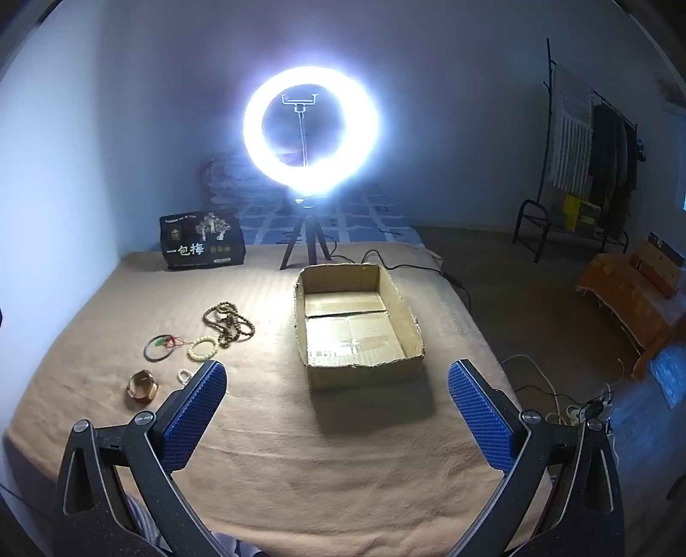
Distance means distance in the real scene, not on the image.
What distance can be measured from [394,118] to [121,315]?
1.793m

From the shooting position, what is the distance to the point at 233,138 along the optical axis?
1319mm

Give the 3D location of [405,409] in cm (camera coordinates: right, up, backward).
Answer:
(9.3, -17.1, -32.3)

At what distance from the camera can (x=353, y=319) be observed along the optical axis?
48.0 centimetres

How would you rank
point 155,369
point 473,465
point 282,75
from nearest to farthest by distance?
point 473,465, point 155,369, point 282,75

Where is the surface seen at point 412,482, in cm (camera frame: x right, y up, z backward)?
(8.7, -23.0, -23.3)

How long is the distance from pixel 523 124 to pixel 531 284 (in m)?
1.288

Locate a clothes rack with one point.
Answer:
(588, 150)

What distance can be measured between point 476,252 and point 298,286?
1.447 m

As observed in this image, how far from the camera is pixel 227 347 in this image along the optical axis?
1.370ft

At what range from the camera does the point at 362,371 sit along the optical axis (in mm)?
318

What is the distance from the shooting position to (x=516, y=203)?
173.8cm

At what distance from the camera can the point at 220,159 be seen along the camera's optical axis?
1.120 m

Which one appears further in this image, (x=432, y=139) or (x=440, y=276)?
(x=432, y=139)

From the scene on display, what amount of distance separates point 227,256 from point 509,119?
2.091m

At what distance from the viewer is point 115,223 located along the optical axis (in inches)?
24.13

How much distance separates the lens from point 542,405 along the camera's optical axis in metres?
0.583

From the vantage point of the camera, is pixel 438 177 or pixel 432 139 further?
pixel 438 177
